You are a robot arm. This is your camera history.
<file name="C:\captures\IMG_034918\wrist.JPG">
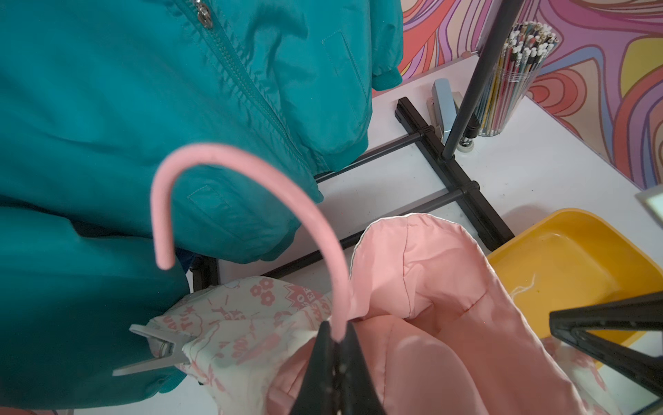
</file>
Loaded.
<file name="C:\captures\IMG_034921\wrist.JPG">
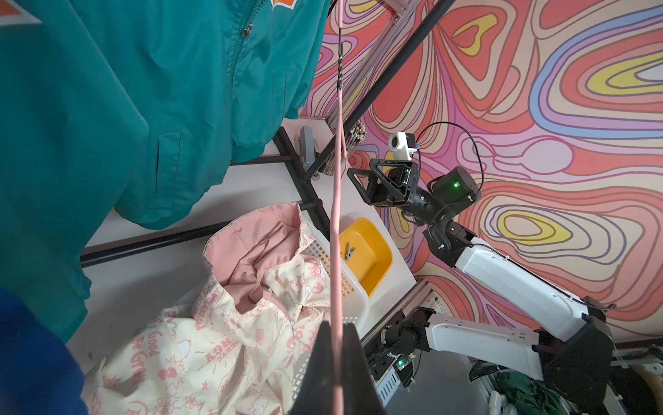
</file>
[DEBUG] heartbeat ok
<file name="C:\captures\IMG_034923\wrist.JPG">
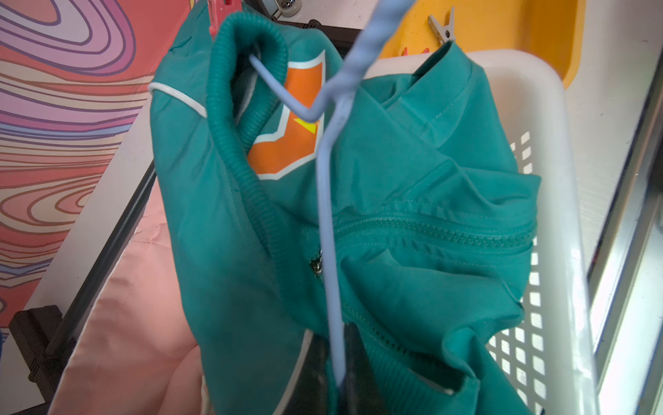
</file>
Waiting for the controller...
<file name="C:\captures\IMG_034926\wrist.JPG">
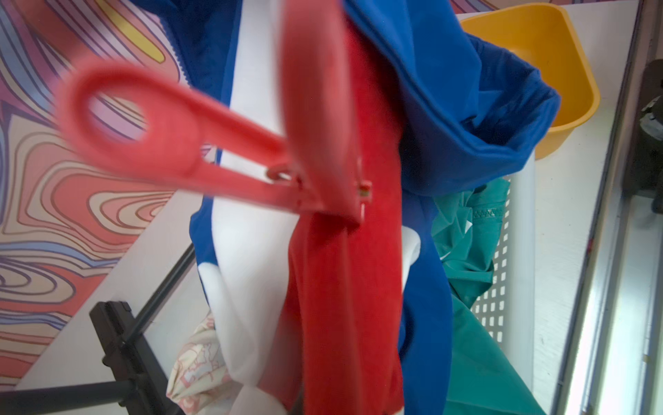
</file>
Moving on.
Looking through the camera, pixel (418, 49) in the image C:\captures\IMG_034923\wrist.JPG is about 288 millimeters away.
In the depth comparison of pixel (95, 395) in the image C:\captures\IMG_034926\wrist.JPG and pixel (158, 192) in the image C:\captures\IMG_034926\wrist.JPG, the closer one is pixel (95, 395) in the image C:\captures\IMG_034926\wrist.JPG.
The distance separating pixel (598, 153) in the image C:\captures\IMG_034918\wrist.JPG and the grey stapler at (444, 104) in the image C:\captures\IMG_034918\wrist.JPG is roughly 364 millimeters.
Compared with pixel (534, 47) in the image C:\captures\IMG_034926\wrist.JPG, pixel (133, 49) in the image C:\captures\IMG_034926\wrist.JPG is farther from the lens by 100 millimeters.
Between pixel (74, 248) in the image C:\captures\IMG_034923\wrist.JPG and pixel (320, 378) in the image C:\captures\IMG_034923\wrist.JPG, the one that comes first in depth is pixel (320, 378) in the image C:\captures\IMG_034923\wrist.JPG.
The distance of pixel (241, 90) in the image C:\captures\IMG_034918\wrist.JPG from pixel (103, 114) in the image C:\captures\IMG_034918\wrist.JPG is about 105 millimeters.
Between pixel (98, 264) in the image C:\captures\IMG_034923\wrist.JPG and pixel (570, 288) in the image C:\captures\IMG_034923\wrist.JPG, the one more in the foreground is pixel (570, 288) in the image C:\captures\IMG_034923\wrist.JPG.
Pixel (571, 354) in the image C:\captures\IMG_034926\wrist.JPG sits 214 millimeters from the camera.
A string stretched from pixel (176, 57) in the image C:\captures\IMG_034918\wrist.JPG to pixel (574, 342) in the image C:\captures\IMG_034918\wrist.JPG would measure 377 millimeters.
